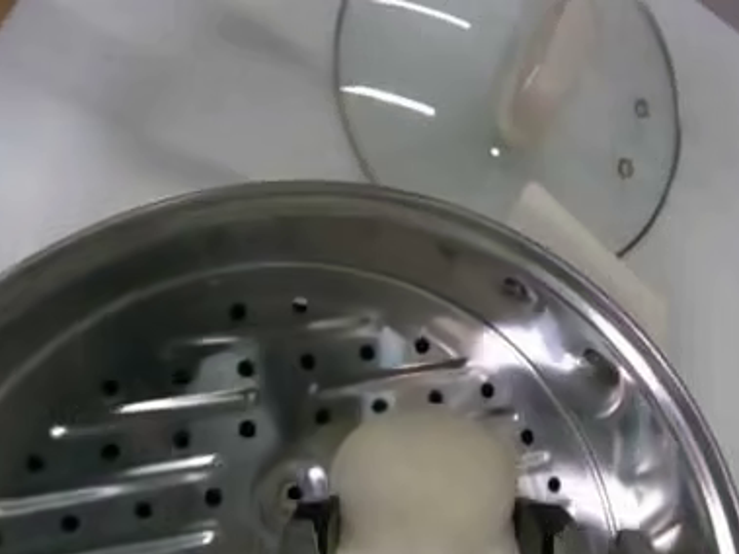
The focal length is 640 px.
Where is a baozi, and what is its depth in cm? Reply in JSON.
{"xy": [426, 488], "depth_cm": 22.8}
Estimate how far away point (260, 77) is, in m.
0.416
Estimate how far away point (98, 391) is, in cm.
23.3
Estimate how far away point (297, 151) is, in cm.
41.8
